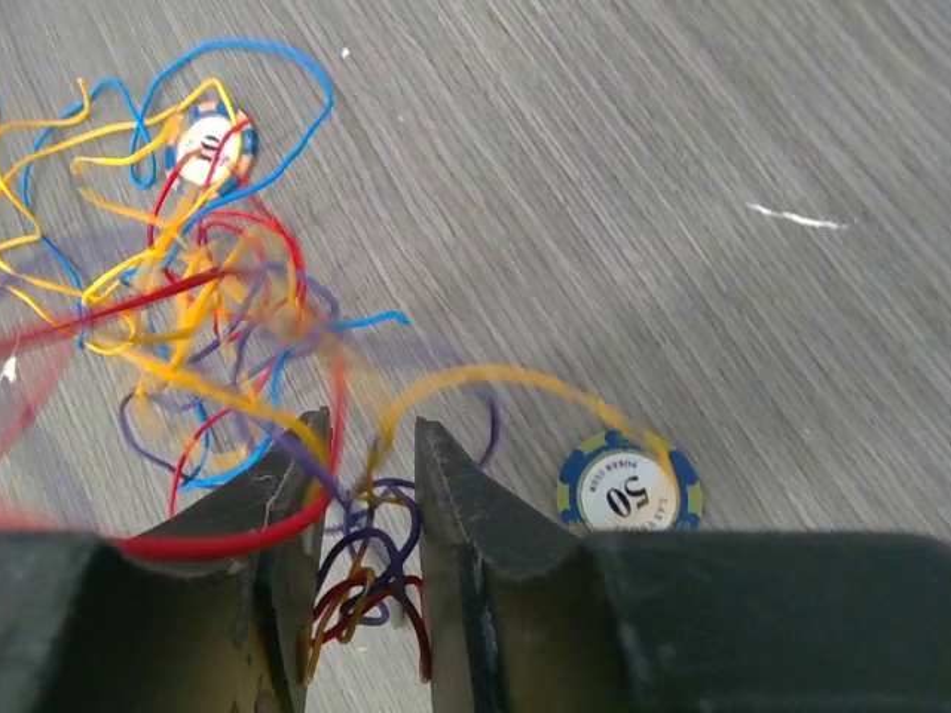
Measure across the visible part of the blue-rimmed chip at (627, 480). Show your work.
Physical size ~ 3.8 cm
Edge pixels: (559, 480), (697, 480)
Size in the image = 697 - 559 = 138 px
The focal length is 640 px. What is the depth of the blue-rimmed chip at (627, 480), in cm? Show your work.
Depth = focal length * physical size / size in the image = 640 * 3.8 / 138 = 17.6 cm
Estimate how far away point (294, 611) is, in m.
0.099
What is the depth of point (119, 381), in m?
0.251
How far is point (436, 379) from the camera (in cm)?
21.1
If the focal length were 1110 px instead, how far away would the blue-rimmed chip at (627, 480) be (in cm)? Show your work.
Depth = focal length * physical size / size in the image = 1110 * 3.8 / 138 = 30.6 cm
